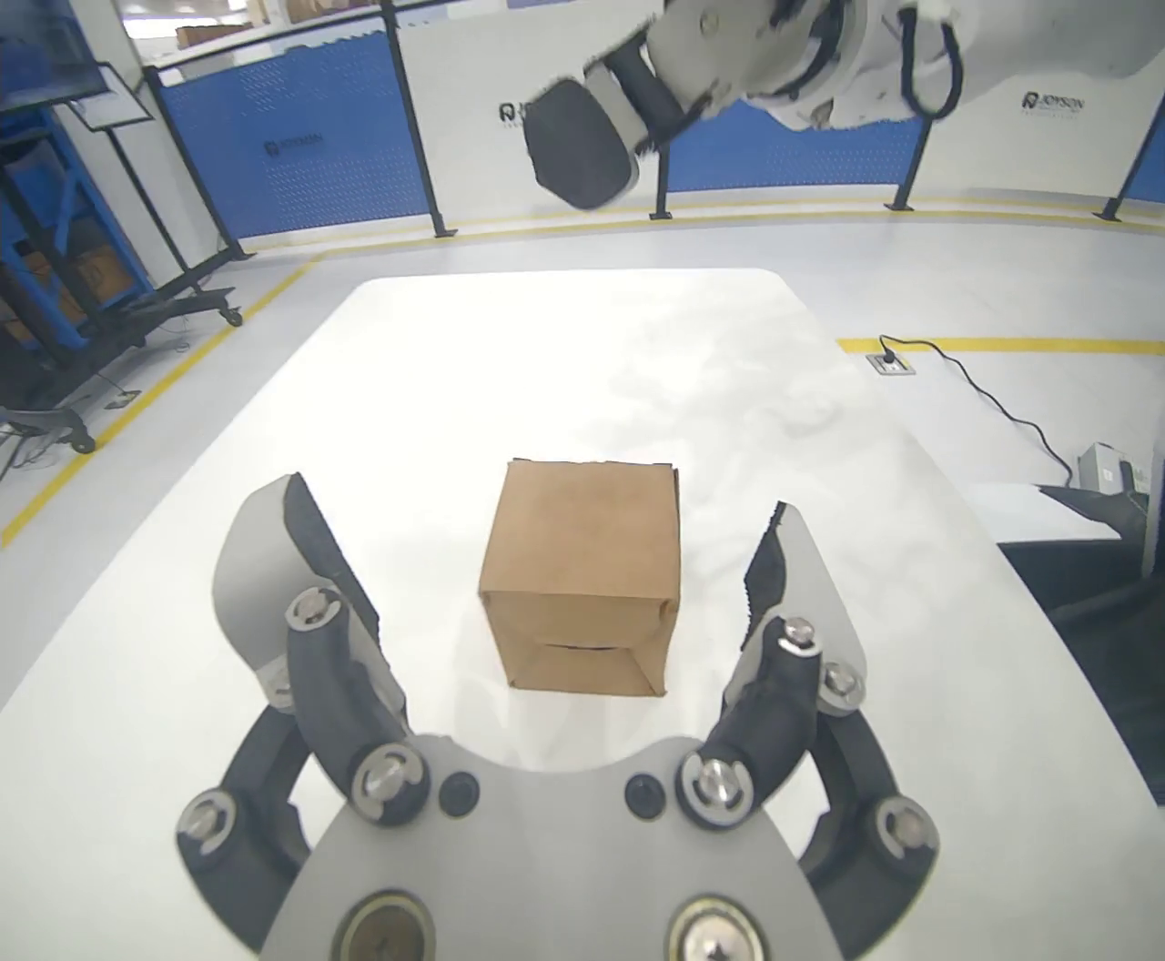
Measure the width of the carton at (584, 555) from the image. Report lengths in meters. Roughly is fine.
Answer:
I'd say 0.07 meters.
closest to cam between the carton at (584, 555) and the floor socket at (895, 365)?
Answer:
It's the carton.
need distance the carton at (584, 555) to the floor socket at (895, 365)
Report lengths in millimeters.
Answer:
They're about 1768 millimeters apart.
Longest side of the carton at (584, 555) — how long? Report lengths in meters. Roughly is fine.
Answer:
Somewhere around 0.11 meters.
